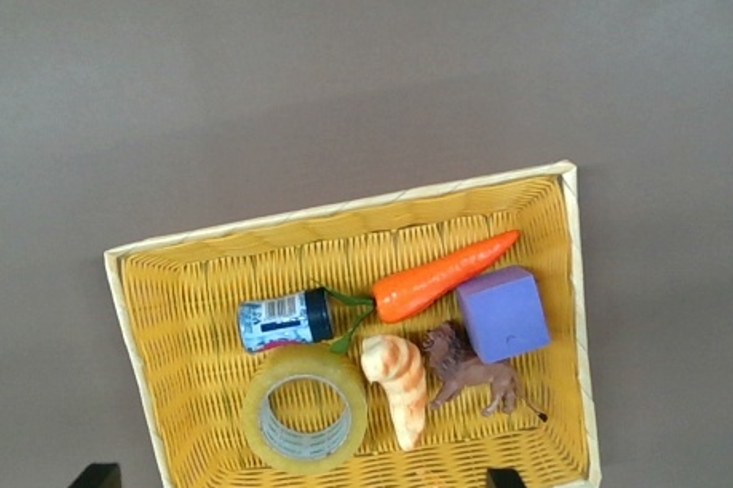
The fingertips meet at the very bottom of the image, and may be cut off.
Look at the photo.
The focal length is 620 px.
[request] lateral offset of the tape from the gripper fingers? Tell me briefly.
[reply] 0.039 m left or so.
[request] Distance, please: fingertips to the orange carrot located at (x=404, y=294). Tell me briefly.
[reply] Something like 0.378 m.
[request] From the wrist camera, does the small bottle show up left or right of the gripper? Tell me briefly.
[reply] Looks like left.
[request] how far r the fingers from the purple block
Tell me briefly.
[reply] approx 0.382 m
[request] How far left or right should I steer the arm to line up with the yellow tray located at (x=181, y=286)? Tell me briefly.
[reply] Just about 0.142 m left.
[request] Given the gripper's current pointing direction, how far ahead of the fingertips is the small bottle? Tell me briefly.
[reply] About 0.367 m, forward only.
